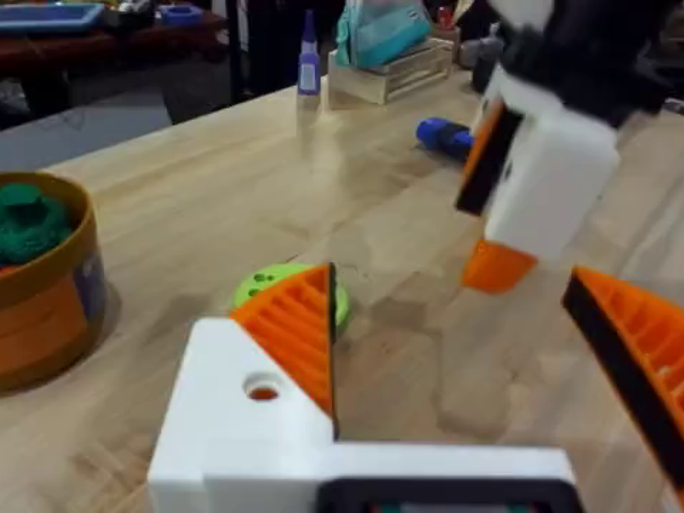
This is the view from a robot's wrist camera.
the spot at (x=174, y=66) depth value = 134.7 in
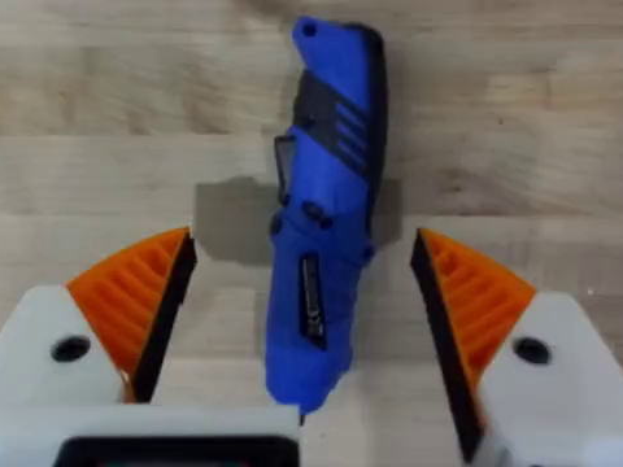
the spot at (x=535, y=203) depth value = 10.7 in
